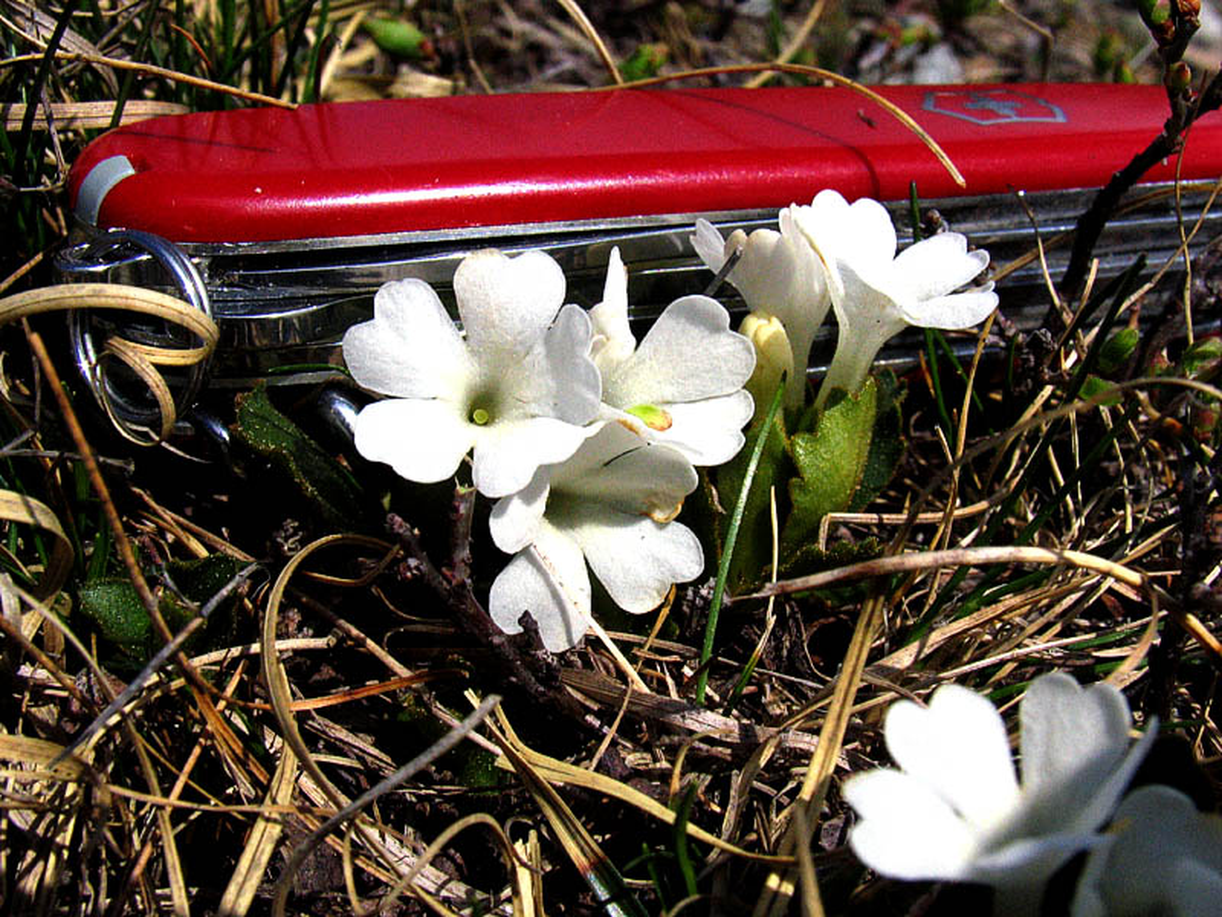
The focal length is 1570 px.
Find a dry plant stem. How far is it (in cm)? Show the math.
Position in the image: (952, 561)
Edges: (738, 598), (1141, 573)
Apparent size = √((1141 - 738)² + (598 - 573)²) = 404 px
Physical size ≈ 2.4 cm
Depth = focal length · physical size / apparent size = 1570 · 2.4 / 404 = 9.3 cm
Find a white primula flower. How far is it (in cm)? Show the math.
Position in the image: (475, 373)
Edges: (356, 419), (588, 340)
Apparent size = √((588 - 356)² + (419 - 340)²) = 245 px
Physical size ≈ 1.5 cm
Depth = focal length · physical size / apparent size = 1570 · 1.5 / 245 = 9.6 cm
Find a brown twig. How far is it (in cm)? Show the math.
Position in the image: (478, 613)
Edges: (396, 515), (579, 720)
Apparent size = √((579 - 396)² + (720 - 515)²) = 275 px
Physical size ≈ 1.7 cm
Depth = focal length · physical size / apparent size = 1570 · 1.7 / 275 = 9.7 cm
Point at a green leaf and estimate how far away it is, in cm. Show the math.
Position in the image: (755, 506)
Edges: (738, 592), (778, 411)
Apparent size = √((778 - 738)² + (592 - 411)²) = 185 px
Physical size ≈ 1.3 cm
Depth = focal length · physical size / apparent size = 1570 · 1.3 / 185 = 11.0 cm
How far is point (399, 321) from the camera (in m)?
0.095
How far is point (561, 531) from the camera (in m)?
0.102
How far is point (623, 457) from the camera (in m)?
0.101
